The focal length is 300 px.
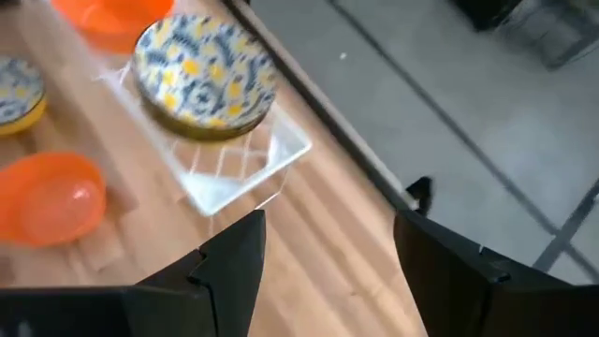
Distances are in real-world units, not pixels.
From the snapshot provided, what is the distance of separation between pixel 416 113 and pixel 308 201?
4.967 ft

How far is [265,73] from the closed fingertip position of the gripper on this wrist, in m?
0.228

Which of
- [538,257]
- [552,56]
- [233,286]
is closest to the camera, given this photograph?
[233,286]

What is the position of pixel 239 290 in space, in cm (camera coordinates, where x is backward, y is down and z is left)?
(-7.6, 3.0, 1.7)

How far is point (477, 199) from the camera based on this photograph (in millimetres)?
1606

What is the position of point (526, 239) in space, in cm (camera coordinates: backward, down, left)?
(-156.3, 36.2, -114.5)

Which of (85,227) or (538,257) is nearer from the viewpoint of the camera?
(85,227)

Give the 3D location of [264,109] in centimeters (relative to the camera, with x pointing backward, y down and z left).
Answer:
(-27.7, -5.5, 3.8)

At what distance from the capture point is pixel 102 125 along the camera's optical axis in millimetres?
457

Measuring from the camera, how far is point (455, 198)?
1574mm

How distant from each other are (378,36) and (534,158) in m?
1.249

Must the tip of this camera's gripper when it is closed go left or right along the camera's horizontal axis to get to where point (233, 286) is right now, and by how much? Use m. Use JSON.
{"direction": "left", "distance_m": 0.028}

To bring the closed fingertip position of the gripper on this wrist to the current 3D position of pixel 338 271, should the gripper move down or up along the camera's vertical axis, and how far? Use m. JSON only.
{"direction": "down", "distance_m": 0.130}

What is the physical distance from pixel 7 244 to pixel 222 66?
13.39 inches

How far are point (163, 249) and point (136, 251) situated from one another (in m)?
0.033

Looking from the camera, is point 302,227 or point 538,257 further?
point 538,257

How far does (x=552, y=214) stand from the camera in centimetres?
168.2

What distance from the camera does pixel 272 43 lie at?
1.961 ft

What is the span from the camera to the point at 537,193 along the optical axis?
172.9 centimetres

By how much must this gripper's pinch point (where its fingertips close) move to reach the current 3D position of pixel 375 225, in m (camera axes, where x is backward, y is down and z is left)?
(-0.383, 0.072, -0.103)

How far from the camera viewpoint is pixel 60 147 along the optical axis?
42.8 cm

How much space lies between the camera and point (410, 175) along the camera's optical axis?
1.575m

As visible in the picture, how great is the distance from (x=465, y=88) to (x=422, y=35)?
505mm

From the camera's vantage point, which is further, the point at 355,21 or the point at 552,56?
the point at 552,56

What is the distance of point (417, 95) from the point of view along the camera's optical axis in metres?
1.871

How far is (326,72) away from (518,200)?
4.258ft

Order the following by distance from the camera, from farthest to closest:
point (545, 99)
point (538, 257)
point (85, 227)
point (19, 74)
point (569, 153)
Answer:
point (545, 99) → point (569, 153) → point (538, 257) → point (19, 74) → point (85, 227)
